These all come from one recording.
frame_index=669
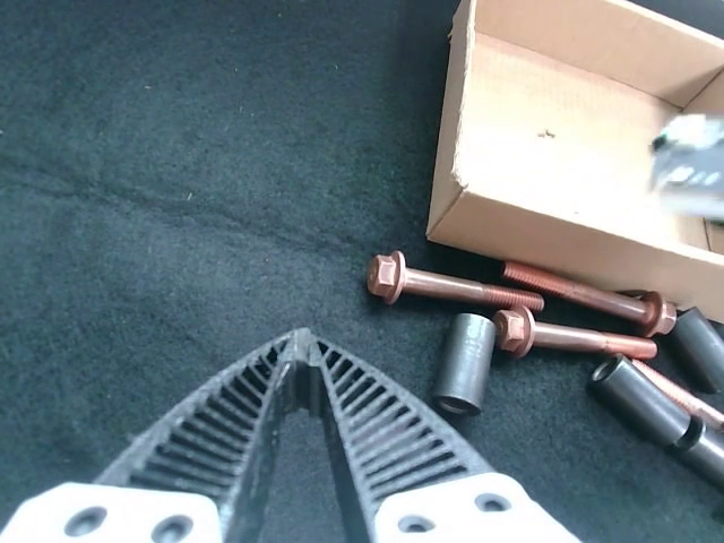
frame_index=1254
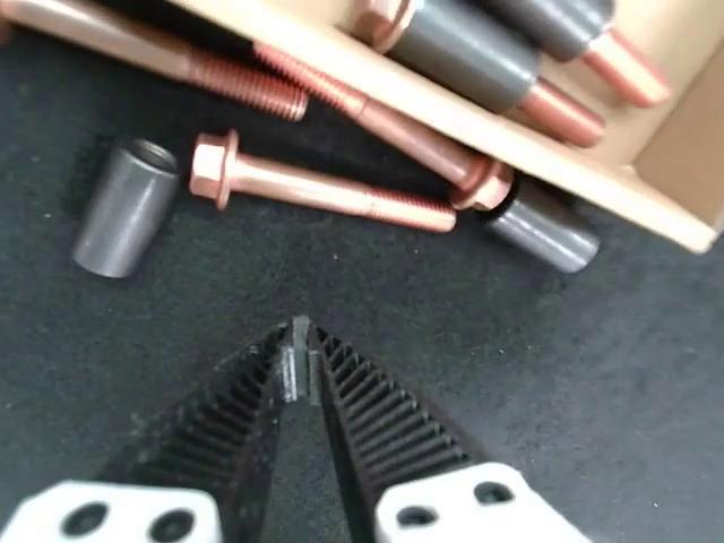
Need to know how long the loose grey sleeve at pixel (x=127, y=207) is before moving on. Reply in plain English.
I make the loose grey sleeve at pixel (x=127, y=207) about 3.6 centimeters.
